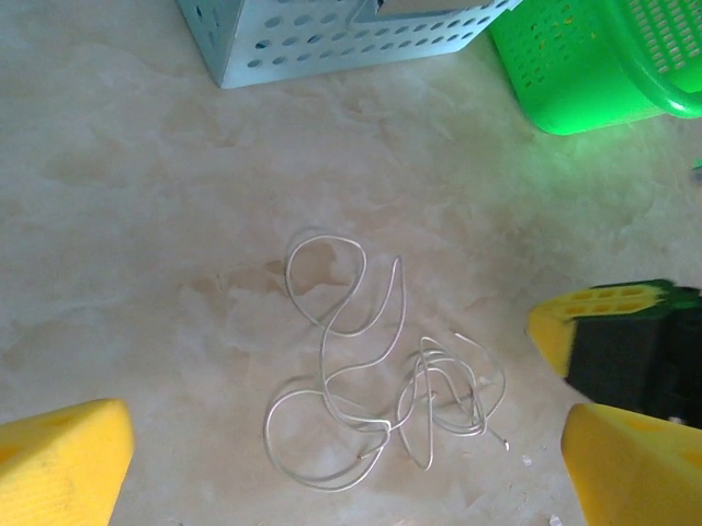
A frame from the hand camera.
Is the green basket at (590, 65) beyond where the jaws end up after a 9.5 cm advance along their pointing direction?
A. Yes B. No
A
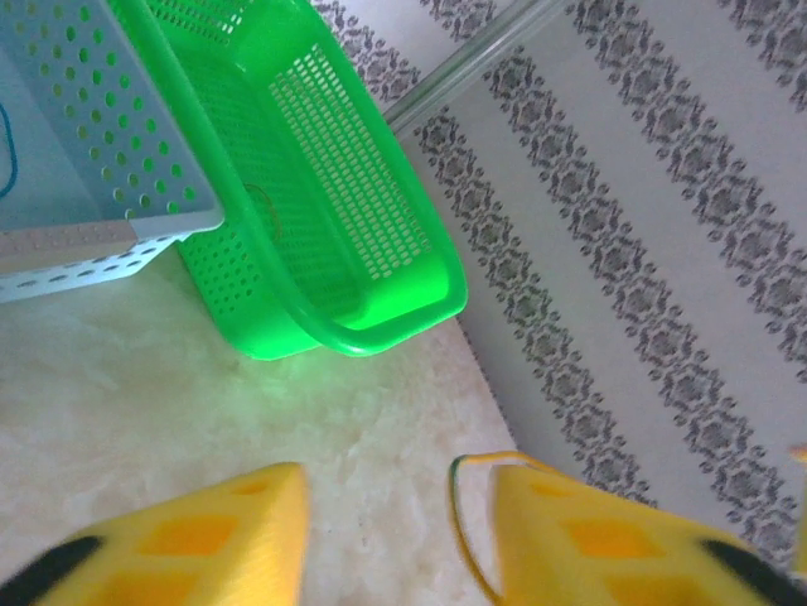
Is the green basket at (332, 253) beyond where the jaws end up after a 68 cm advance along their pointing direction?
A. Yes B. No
B
